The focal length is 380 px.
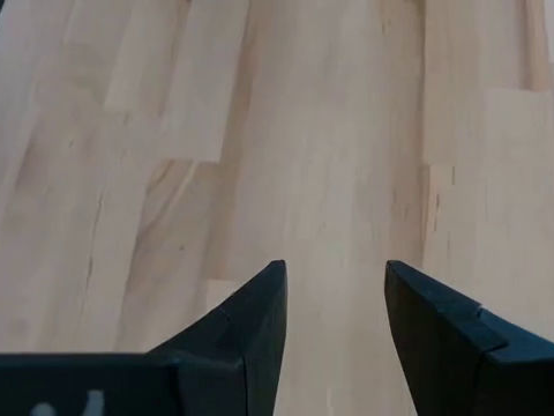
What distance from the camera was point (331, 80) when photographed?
0.27 meters

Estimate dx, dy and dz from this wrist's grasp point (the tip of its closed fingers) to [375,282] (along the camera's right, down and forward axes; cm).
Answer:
(4.3, 2.7, 11.9)

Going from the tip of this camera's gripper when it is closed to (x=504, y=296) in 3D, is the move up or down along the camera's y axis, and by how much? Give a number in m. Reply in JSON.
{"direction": "down", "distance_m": 0.035}

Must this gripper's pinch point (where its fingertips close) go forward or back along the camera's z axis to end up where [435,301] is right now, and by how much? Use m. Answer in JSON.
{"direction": "back", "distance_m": 0.033}

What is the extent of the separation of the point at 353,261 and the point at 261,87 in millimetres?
141

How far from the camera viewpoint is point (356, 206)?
24.2cm

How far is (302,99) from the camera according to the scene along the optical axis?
0.27 m

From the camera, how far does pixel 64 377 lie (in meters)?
0.04

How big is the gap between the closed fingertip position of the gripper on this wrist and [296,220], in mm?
135

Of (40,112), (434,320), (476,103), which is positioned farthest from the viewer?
(40,112)

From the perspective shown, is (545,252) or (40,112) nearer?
(545,252)

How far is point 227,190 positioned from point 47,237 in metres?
0.12

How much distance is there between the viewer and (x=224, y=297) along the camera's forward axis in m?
0.23

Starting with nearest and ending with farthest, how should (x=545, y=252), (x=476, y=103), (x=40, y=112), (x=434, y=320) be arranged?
(x=434, y=320)
(x=545, y=252)
(x=476, y=103)
(x=40, y=112)

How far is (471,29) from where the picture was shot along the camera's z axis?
0.894 feet

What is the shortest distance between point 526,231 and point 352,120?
0.447 feet

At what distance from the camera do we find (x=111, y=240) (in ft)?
0.81

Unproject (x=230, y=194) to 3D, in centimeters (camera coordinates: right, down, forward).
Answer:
(-3.1, -0.9, 25.1)

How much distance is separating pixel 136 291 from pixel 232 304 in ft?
0.60

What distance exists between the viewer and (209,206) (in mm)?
250

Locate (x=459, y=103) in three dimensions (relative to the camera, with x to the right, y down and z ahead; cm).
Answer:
(13.1, -7.5, 25.6)

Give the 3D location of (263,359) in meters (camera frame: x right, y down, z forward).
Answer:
(-0.002, 0.028, 0.069)

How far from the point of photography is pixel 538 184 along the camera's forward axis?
0.23 meters

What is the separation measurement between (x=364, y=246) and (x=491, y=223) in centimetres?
8.5

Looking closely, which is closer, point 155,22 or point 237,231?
point 237,231

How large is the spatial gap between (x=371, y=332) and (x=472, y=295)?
0.07 m
